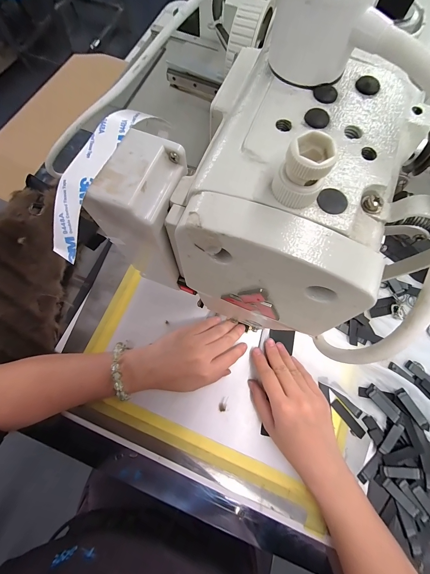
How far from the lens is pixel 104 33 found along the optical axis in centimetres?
177.0

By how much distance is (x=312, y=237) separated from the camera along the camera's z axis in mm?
97

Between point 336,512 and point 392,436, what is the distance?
124 millimetres

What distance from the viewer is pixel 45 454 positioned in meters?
1.077

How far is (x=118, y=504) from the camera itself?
1.101 ft

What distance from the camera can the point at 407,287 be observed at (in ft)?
1.174

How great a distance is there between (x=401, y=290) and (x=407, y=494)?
0.258 meters

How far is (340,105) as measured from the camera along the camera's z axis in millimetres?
116

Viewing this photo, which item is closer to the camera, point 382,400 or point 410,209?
point 410,209

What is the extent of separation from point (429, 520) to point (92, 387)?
0.425m

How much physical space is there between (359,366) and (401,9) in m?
0.338

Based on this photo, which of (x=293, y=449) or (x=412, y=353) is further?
(x=412, y=353)

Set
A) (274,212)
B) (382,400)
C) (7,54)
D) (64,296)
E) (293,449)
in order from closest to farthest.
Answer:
(274,212) < (293,449) < (382,400) < (64,296) < (7,54)

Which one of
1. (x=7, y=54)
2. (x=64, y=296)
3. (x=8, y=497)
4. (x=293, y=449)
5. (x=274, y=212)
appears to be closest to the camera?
(x=274, y=212)

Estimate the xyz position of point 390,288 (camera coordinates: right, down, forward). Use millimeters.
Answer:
(265, 2, 361)

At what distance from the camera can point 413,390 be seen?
30.8 centimetres

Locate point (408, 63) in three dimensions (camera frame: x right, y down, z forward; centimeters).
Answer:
(7.6, -8.8, 9.4)

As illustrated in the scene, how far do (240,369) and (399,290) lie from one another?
26.5cm

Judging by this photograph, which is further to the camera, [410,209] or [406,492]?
[406,492]

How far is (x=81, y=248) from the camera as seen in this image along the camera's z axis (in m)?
0.389

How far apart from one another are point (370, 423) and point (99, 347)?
37.3 cm

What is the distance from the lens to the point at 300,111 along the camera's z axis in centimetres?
11.3

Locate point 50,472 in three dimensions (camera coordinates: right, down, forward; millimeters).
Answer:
(-734, 827, 1068)
